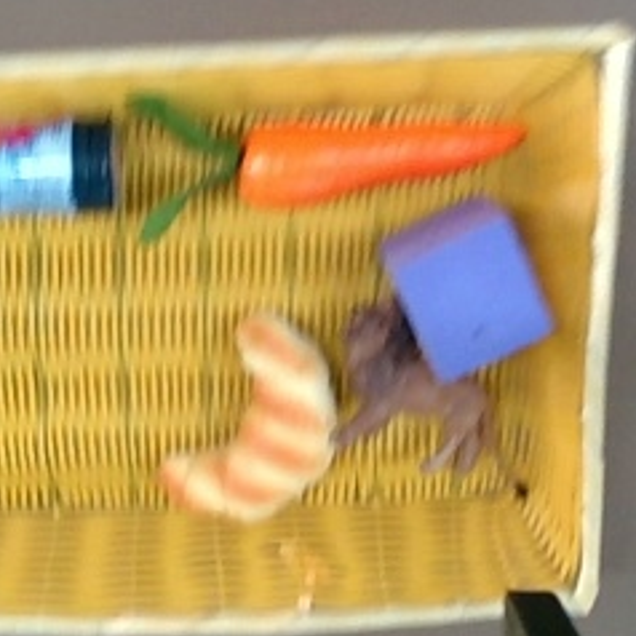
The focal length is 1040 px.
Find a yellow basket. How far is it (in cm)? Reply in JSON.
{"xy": [9, 372], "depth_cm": 55.8}
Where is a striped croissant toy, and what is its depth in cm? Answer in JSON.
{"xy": [247, 479], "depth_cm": 53.8}
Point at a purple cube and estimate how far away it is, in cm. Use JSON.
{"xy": [466, 284], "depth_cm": 49.0}
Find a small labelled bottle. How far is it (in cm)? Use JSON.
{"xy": [9, 167], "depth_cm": 48.3}
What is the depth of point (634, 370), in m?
0.56
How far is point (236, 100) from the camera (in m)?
0.50
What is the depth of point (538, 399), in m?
0.54
